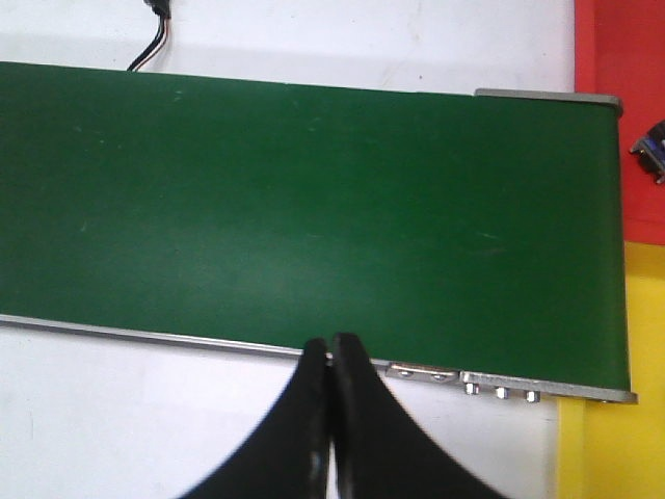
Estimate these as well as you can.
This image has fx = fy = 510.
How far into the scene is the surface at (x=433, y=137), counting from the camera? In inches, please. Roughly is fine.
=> 11
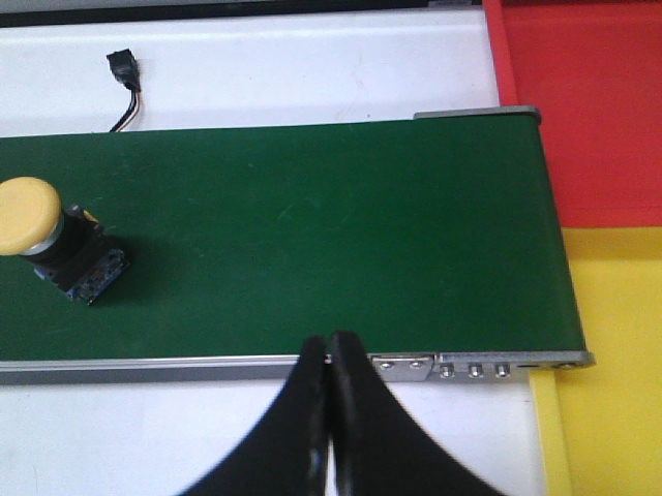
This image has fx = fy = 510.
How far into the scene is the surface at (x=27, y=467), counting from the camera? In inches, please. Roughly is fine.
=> 13
